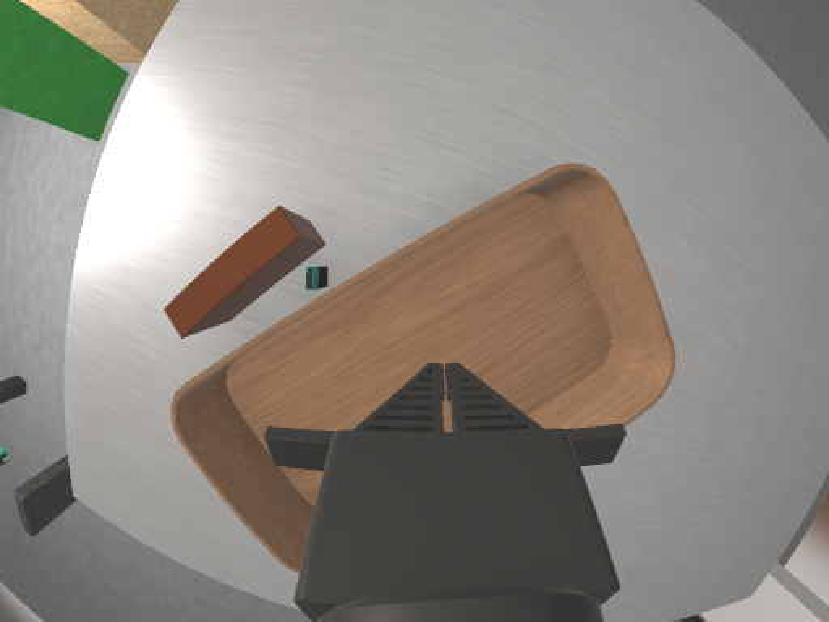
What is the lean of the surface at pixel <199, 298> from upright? Roughly 90°
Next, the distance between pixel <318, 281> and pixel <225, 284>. Roughly 6.8 cm
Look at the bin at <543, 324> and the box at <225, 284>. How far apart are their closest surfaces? Roughly 2.6 cm
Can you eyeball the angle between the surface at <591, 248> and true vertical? Roughly 0°
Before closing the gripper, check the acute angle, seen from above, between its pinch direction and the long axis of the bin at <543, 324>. Roughly 30°
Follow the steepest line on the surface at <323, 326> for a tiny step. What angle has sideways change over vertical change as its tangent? Roughly 90°
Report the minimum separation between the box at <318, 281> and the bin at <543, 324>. Roughly 0.7 cm
